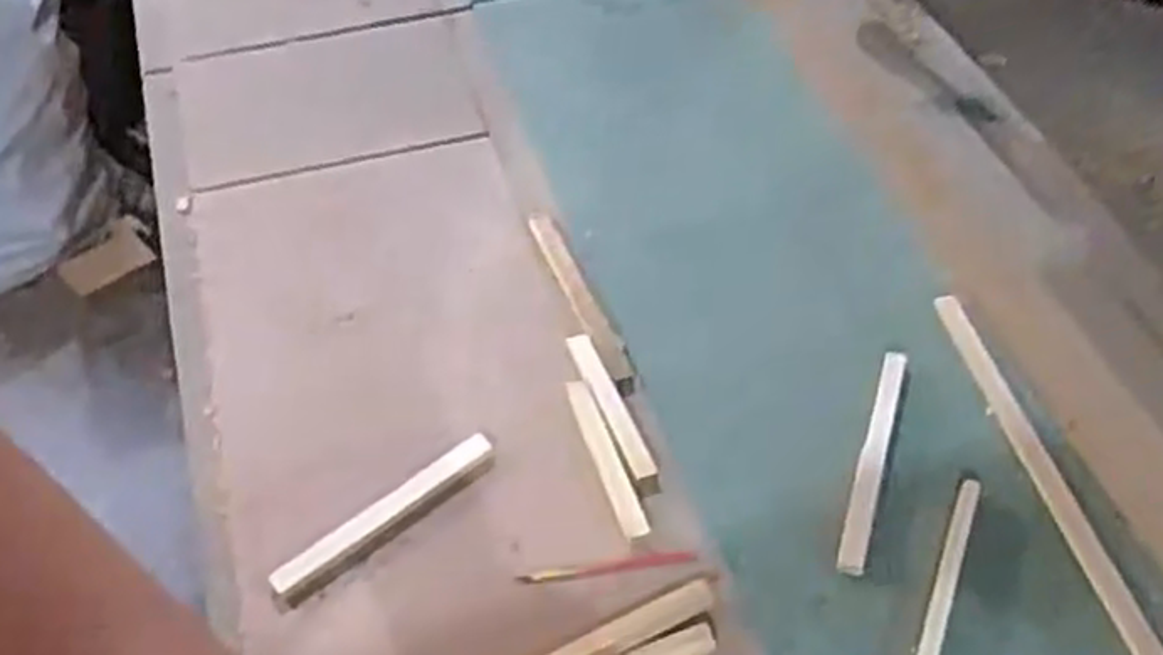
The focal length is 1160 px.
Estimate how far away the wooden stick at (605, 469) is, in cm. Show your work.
Edges: (575, 380), (639, 538)
True size ≈ 9.3 cm
Apparent size = √((639 - 575)² + (538 - 380)²) = 170 px
Depth = focal length × true size / apparent size = 1160 × 9.3 / 170 = 63.5 cm
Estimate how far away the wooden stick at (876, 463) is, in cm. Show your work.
Edges: (896, 351), (847, 575)
True size ≈ 12.5 cm
Apparent size = √((896 - 847)² + (575 - 351)²) = 229 px
Depth = focal length × true size / apparent size = 1160 × 12.5 / 229 = 63.3 cm
